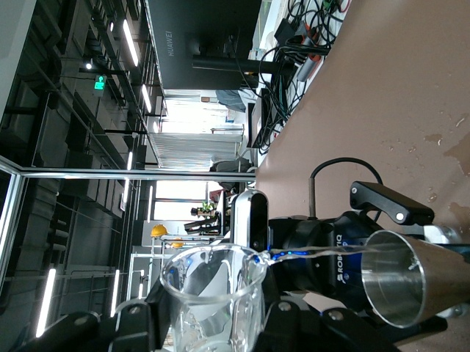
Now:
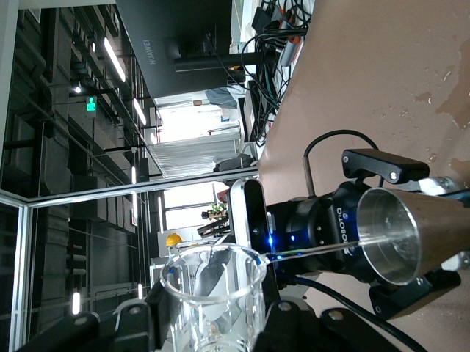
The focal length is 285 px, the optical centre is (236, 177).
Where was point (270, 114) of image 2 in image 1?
[277, 125]
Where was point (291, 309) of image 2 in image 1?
on the gripper
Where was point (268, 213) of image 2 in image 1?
[269, 228]
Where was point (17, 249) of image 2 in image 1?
[2, 216]
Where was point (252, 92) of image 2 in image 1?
[264, 100]
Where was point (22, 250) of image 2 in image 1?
[7, 217]
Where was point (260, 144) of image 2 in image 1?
[262, 152]
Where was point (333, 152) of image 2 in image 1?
[337, 177]
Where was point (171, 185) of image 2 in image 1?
[166, 177]
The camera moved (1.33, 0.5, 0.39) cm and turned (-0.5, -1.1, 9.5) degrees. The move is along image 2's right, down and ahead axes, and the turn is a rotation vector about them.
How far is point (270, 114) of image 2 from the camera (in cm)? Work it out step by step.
Match in image 1: (277, 125)
Lens distortion: small
Without the rotation = (277, 125) rotated by (0.5, 1.1, -9.5) degrees = (273, 116)
Disparity in x = 273 − 270 = 3 px, too small to triangulate
Estimated depth ≈ 109.0 cm
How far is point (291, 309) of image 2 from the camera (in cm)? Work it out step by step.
Match in image 1: it moves with the camera, so can't triangulate
Estimated depth ≈ 11.4 cm
